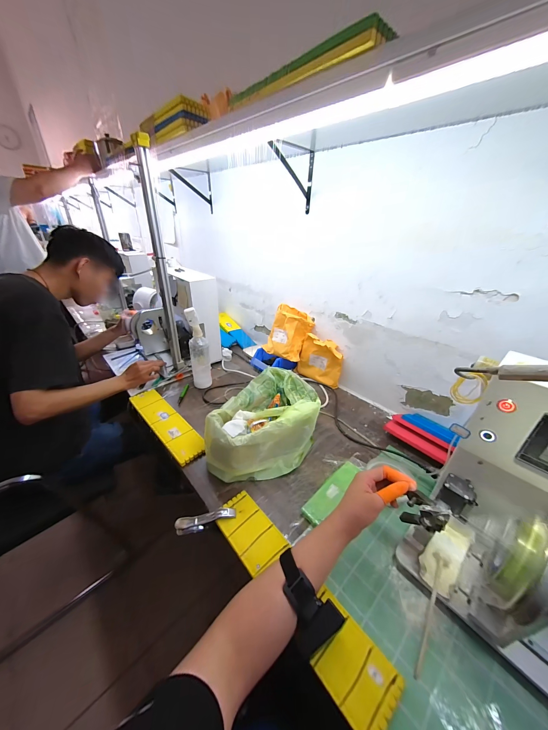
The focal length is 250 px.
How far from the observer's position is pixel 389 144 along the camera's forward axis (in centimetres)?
57.9

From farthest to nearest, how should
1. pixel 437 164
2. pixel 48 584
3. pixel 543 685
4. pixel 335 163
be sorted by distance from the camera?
pixel 48 584
pixel 335 163
pixel 437 164
pixel 543 685

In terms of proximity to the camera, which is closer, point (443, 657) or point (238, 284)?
point (443, 657)

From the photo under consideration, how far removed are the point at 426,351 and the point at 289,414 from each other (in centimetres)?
40.8

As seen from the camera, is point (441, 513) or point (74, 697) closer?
point (441, 513)

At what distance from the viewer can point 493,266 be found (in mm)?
523

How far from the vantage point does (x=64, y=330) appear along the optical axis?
733 millimetres

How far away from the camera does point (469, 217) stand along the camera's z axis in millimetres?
525

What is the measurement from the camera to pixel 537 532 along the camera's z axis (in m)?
0.308

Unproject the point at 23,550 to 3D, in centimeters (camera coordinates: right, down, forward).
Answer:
(-99.5, 73.6, 98.6)

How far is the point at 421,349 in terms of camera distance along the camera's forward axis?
67.9cm

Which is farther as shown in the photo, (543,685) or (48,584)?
(48,584)

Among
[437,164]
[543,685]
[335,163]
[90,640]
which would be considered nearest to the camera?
[543,685]

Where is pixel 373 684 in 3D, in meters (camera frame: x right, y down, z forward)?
(0.126, 0.407, 0.317)

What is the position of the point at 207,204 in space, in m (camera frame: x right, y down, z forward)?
(-0.319, -0.767, 1.188)

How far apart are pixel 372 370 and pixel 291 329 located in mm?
315

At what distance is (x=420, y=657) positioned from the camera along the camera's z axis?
34.3 cm

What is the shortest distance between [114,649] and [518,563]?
1.147 metres

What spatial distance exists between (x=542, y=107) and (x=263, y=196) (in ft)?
2.470

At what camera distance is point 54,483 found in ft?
2.337

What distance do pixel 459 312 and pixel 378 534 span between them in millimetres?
524

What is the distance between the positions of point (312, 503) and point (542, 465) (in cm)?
37.7

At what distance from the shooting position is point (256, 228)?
103.6 centimetres
